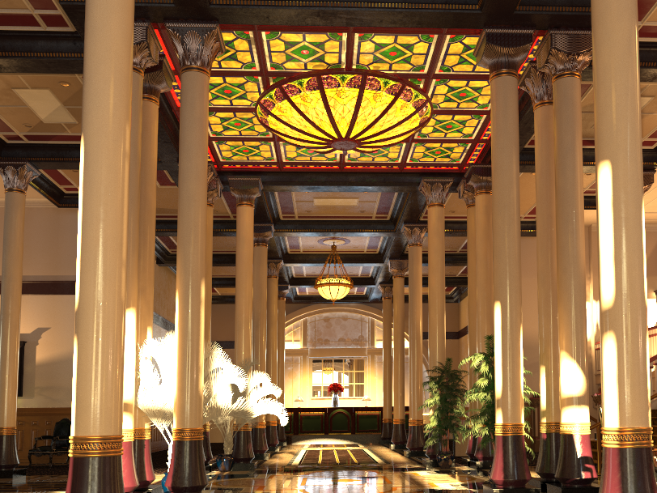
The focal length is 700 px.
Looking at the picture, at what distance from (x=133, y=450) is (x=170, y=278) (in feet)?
54.8

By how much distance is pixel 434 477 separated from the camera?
11.2 m

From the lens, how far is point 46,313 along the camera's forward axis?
17.0m

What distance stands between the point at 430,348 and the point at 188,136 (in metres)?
7.18

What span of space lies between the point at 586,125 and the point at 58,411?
508 inches

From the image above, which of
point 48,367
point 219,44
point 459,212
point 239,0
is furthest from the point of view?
point 459,212

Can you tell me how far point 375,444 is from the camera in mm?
24229

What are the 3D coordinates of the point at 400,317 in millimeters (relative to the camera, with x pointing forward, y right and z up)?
(21738, 2284, -2206)

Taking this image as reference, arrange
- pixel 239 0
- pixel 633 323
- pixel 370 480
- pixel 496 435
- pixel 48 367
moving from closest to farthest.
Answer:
pixel 633 323
pixel 496 435
pixel 239 0
pixel 370 480
pixel 48 367

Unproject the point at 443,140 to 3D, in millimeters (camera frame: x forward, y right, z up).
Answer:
(13568, 2146, 1956)

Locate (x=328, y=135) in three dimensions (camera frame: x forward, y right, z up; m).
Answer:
(11.96, 0.00, 1.78)

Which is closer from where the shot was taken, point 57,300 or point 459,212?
point 57,300

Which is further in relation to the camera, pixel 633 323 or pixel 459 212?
pixel 459 212

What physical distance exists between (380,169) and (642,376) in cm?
1047

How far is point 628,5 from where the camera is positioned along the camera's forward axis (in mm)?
5708

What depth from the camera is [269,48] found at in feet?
34.4

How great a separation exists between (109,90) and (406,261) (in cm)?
1707

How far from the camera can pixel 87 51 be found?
5.63 metres

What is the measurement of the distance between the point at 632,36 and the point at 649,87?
6.55 metres

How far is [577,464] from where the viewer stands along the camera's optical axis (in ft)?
26.6

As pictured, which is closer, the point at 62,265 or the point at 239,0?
the point at 239,0

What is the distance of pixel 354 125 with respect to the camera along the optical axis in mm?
11691

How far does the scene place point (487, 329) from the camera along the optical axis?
13.3 metres
